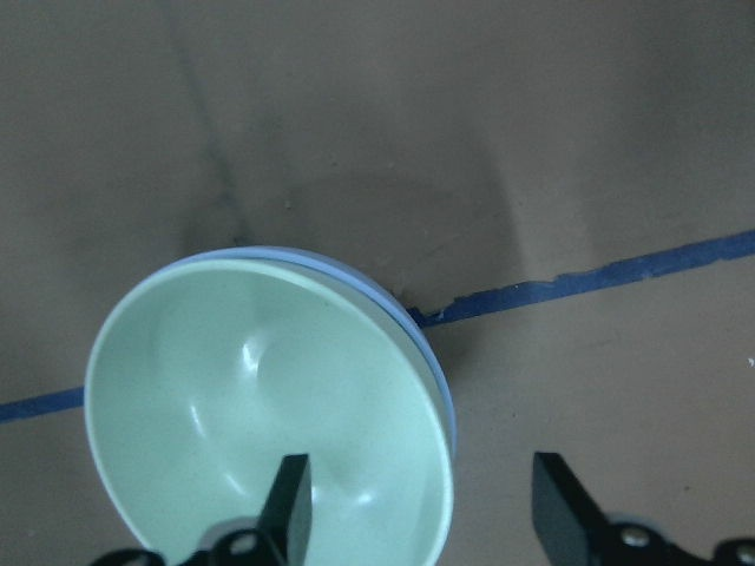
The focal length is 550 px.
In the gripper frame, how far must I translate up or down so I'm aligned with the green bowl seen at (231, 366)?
16 mm up in the wrist view.
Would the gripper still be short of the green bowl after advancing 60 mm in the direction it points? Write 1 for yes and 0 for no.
1
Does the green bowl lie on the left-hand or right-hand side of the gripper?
The green bowl? left.
